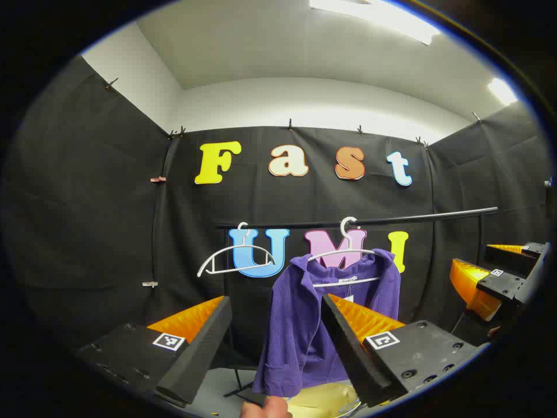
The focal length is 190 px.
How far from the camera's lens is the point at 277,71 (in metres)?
1.44

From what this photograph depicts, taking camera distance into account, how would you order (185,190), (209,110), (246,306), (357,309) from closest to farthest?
(357,309) < (246,306) < (185,190) < (209,110)

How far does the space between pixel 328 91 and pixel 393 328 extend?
183.8cm

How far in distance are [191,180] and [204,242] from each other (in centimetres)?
45.4

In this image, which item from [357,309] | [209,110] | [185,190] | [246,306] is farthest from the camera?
[209,110]

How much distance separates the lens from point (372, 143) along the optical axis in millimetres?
1067

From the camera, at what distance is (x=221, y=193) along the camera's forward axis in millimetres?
1065

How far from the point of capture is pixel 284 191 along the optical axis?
3.441 feet

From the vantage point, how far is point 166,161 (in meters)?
1.12

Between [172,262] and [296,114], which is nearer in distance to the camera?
[172,262]

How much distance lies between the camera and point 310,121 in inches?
46.62

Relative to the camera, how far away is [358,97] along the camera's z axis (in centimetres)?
128.9

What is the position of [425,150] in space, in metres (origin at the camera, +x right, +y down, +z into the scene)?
(1.085, -0.497, 0.986)

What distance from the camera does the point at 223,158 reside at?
111.0cm

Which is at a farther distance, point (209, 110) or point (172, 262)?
point (209, 110)

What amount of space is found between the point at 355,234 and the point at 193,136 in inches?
51.63

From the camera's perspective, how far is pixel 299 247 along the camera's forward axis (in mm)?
937

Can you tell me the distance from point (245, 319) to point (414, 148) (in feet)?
5.50

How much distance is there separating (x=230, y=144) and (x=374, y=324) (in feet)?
4.12

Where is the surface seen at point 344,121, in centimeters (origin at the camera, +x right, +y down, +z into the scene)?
(50.2, -74.6, 119.1)

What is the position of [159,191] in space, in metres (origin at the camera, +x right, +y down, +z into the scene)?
(-0.795, -0.138, 1.059)

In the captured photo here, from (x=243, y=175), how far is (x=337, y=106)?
102.3cm
